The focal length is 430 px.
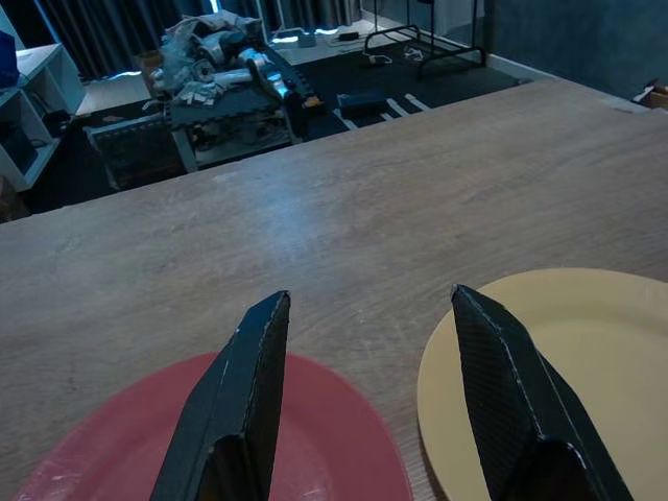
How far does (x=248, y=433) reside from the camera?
0.067 meters

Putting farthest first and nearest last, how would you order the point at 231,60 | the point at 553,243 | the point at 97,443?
the point at 231,60
the point at 553,243
the point at 97,443

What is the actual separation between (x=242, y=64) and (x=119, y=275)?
1546 millimetres

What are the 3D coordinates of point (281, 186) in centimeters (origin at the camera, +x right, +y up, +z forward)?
(-6.2, 7.1, 47.0)

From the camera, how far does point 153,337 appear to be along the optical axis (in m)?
0.317

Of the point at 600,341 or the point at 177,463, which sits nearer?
the point at 177,463

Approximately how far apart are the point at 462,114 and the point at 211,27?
1.624 m

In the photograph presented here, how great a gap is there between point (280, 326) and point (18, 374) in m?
0.308

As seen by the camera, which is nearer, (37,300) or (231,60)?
(37,300)

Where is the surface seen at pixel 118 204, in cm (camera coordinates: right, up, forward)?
(-25.2, 5.4, 49.3)

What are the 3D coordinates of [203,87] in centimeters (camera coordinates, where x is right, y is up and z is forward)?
(-50.3, 61.1, 160.1)

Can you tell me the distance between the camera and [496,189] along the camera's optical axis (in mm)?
410

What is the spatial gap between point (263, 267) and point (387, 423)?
17.5cm

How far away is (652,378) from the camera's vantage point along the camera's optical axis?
0.238 m

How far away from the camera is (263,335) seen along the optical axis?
0.085m

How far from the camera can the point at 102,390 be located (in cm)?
28.2

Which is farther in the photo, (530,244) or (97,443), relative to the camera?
(530,244)

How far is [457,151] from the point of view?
1.572 ft

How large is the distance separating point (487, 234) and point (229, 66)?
1.689 meters

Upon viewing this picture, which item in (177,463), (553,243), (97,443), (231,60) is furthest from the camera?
(231,60)

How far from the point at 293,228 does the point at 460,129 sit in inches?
10.08

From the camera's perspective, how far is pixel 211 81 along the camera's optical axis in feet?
5.359

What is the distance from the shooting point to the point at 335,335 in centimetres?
29.3
